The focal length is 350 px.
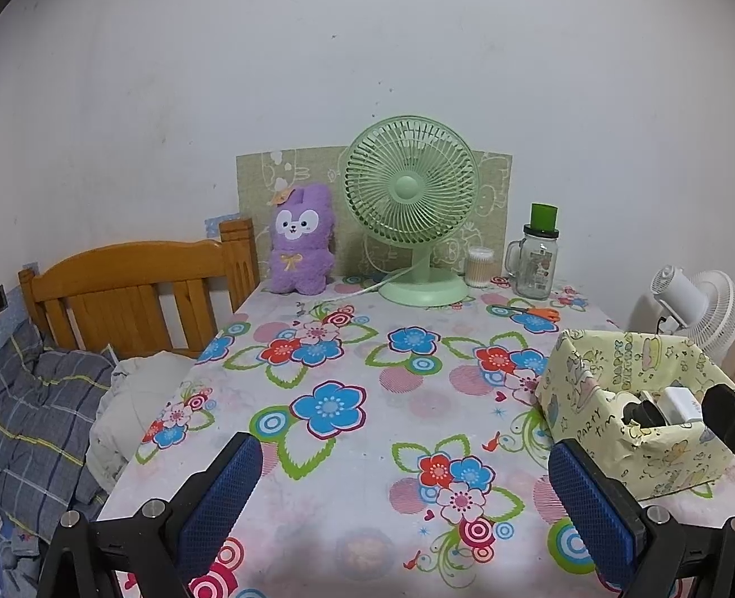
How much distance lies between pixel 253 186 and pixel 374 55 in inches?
14.94

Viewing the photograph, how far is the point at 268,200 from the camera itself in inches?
28.31

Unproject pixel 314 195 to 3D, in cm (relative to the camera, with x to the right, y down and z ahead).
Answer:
(-10.9, -21.0, 67.7)

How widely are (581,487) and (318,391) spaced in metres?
0.346

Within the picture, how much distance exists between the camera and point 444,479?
26.5 cm

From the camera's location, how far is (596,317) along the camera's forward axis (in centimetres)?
54.9

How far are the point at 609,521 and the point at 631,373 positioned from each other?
0.345m

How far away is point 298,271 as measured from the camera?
65.6cm

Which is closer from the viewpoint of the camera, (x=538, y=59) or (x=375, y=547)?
(x=375, y=547)

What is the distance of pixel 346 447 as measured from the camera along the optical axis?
0.308 m

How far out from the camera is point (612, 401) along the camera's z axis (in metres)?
0.269

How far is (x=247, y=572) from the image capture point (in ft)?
0.601

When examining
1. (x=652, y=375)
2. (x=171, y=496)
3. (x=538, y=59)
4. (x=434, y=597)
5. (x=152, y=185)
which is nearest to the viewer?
(x=434, y=597)

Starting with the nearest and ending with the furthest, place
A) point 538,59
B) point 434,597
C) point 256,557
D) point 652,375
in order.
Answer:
point 434,597
point 256,557
point 652,375
point 538,59

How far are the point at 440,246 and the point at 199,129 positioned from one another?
61.7 cm

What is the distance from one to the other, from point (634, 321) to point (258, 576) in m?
1.058

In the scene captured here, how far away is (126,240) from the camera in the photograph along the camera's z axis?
0.748 m

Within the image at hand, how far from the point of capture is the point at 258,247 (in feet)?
2.489

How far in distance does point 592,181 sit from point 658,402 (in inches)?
23.39

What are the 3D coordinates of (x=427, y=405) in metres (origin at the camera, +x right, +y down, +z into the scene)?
(0.065, 0.116, 0.360)

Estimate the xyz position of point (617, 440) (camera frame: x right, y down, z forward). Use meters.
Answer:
(0.169, 0.092, 0.176)

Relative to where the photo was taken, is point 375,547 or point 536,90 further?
point 536,90
